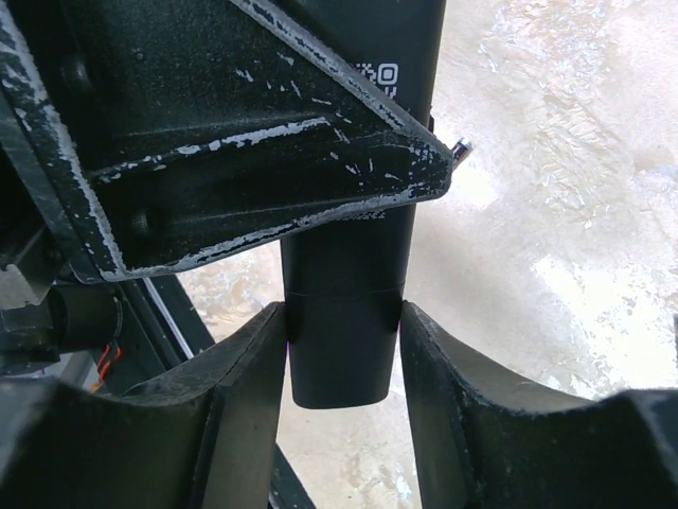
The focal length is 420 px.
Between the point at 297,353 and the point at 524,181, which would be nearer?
the point at 297,353

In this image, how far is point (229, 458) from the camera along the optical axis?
0.252 ft

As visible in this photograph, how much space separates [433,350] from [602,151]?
256 millimetres

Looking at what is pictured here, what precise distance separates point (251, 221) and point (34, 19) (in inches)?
1.91

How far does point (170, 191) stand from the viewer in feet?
0.28

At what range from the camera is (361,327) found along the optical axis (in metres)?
0.14

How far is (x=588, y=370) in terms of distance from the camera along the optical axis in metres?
0.27

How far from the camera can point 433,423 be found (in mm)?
92

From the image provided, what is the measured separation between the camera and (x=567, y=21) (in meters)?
0.29

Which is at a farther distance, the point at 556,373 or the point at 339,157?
the point at 556,373

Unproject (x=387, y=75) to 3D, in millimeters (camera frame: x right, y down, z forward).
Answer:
(9, -41, 92)

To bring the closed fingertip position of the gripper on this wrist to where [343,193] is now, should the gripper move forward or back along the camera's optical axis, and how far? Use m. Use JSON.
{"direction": "back", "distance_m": 0.051}

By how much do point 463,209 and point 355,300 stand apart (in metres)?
0.20

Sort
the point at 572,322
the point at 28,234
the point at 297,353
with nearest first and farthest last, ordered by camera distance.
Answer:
the point at 28,234 → the point at 297,353 → the point at 572,322

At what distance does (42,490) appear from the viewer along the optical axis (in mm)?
35

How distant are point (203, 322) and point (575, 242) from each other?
12.29 inches

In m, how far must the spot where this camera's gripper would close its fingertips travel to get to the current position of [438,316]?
0.18

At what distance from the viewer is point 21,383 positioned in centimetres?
3.4

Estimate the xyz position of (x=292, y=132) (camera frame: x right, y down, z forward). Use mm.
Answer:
(-11, -26, 84)

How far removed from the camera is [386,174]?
0.321 ft

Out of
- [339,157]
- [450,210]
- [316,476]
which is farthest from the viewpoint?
[316,476]

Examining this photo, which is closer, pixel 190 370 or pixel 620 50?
pixel 190 370

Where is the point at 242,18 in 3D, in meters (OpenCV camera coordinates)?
(-0.019, -0.043, 0.073)

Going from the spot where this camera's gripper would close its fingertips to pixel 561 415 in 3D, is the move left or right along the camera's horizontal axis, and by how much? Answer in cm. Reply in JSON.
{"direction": "right", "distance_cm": 2.4}

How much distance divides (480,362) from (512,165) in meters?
0.24

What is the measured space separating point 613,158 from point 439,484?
0.27 m

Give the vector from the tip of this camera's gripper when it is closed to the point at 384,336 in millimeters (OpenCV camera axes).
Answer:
(14, 8, -6)
